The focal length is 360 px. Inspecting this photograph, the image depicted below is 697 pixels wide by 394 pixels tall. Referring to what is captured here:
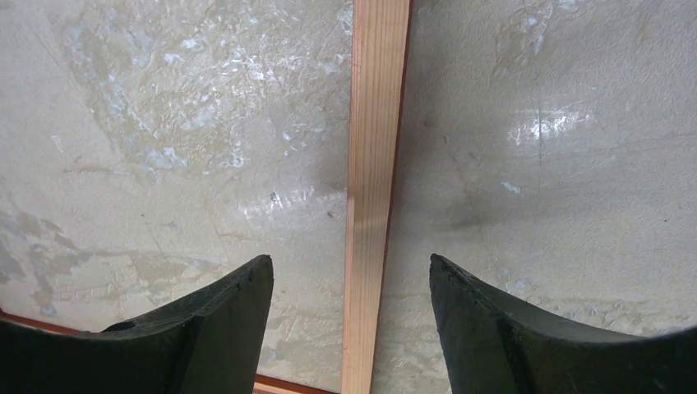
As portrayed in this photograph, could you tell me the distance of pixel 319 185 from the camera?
0.550 ft

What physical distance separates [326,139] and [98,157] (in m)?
0.130

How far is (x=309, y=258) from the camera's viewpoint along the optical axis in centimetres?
19.2

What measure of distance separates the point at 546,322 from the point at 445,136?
0.085m

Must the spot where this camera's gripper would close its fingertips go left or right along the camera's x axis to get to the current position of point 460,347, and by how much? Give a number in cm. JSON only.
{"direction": "right", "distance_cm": 3.3}

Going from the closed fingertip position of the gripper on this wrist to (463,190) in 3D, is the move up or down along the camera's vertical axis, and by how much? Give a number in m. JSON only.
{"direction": "up", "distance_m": 0.031}

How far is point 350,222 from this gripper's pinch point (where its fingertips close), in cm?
2.1

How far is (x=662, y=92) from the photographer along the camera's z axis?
0.120m

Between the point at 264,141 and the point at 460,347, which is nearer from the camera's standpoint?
the point at 460,347

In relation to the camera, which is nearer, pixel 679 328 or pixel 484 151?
pixel 484 151

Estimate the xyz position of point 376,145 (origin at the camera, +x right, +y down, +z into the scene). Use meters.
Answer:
(0.009, -0.023, 0.143)

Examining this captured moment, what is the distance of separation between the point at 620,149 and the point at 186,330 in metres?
0.153

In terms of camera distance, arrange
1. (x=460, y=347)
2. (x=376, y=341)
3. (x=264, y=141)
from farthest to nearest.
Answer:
1. (x=376, y=341)
2. (x=264, y=141)
3. (x=460, y=347)

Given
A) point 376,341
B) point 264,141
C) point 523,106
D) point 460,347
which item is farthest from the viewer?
point 376,341

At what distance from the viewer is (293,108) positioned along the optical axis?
0.152 metres

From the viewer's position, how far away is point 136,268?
9.02 inches

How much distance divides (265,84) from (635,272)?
0.591 ft

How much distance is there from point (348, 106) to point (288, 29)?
3.6 cm

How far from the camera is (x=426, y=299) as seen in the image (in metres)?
0.188

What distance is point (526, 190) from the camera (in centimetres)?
14.7

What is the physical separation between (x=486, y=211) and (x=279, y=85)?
0.340 feet

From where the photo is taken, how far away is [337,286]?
0.198m

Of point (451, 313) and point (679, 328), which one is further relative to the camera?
point (679, 328)

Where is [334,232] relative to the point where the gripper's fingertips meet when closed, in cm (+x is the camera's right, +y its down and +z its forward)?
(-0.8, -1.1, 3.1)

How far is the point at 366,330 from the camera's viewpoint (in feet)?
0.627

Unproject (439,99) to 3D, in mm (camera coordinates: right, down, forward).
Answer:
(32, -39, 137)

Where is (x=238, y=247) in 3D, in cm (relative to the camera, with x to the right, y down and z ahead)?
(-6.5, 2.5, 19.9)
